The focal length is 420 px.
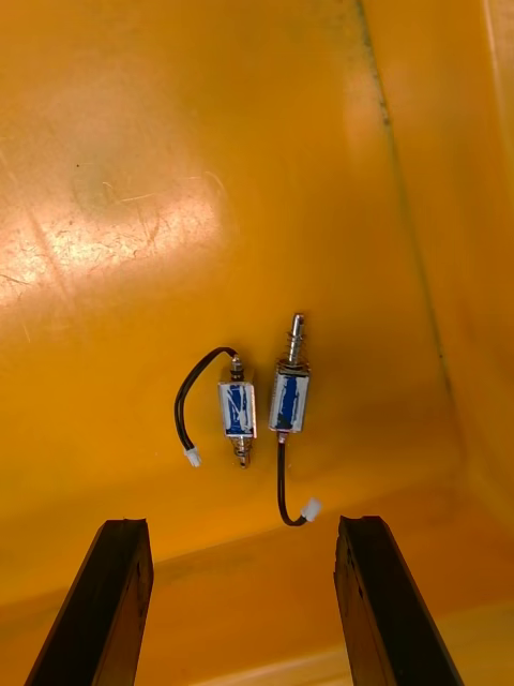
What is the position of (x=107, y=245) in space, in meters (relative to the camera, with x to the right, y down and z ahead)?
(-0.060, -0.037, 0.181)

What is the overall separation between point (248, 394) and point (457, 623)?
0.12m

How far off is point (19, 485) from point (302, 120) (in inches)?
8.65

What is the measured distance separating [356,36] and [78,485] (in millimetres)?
237

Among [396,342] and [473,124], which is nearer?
[473,124]

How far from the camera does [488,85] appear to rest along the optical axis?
10.8 centimetres

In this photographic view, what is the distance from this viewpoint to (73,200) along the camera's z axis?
0.18 m

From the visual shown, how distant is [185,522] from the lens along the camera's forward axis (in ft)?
0.73

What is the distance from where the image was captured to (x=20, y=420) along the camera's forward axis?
205 millimetres

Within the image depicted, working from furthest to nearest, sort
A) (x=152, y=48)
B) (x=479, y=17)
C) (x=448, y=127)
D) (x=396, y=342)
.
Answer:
(x=396, y=342), (x=152, y=48), (x=448, y=127), (x=479, y=17)

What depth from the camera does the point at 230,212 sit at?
178 mm

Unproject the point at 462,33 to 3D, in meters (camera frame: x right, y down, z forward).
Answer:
(0.058, -0.080, 0.112)

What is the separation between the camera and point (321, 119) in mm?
167

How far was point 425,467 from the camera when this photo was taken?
0.699ft

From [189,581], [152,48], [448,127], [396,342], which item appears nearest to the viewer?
[448,127]

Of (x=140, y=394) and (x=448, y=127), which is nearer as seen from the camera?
(x=448, y=127)

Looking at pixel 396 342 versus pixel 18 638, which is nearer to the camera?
pixel 396 342

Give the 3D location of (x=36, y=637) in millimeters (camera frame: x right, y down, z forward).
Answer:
(-111, 161, 219)

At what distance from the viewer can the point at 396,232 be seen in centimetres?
18.0

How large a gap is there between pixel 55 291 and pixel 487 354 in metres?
0.18

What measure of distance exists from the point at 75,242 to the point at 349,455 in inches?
6.43

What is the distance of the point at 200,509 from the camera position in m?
0.22

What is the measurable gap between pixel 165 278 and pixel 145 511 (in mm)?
124
